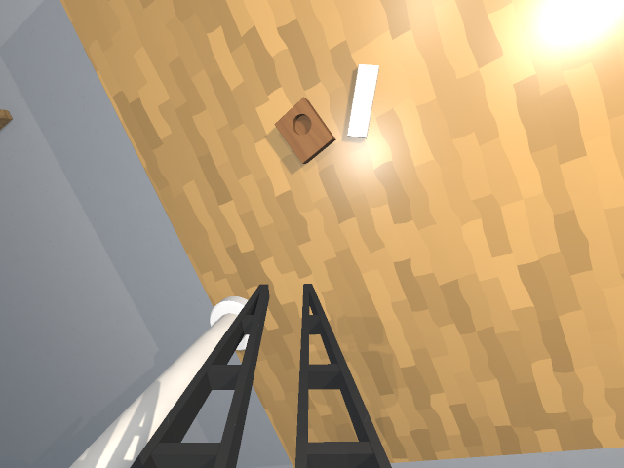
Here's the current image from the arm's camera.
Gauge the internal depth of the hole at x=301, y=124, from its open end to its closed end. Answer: 0.4 in
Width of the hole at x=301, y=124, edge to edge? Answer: 1.0 in
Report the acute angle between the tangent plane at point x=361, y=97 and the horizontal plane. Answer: 0 deg
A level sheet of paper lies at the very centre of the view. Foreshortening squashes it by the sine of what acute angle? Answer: 69 deg
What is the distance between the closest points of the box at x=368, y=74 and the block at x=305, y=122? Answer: 0.6 in
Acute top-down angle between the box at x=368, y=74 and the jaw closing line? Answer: 81 deg
